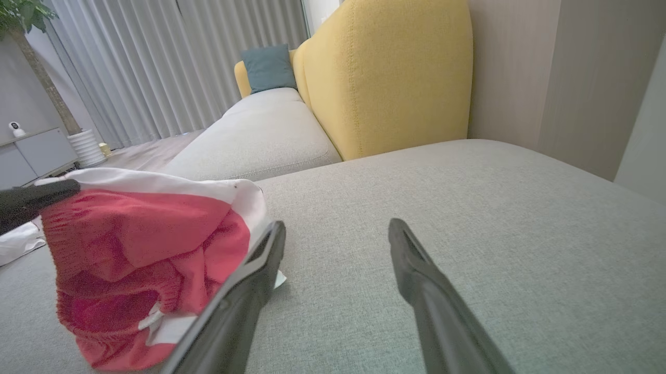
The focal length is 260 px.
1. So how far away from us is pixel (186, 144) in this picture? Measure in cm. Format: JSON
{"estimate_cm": 291.2}
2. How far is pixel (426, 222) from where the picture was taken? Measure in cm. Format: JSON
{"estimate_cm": 27.7}
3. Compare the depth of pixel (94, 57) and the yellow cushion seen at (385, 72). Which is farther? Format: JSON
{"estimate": "pixel (94, 57)"}
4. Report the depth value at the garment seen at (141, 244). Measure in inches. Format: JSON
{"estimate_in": 7.4}
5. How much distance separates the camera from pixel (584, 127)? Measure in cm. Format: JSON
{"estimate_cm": 48.8}
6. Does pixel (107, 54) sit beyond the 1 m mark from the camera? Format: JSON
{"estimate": true}
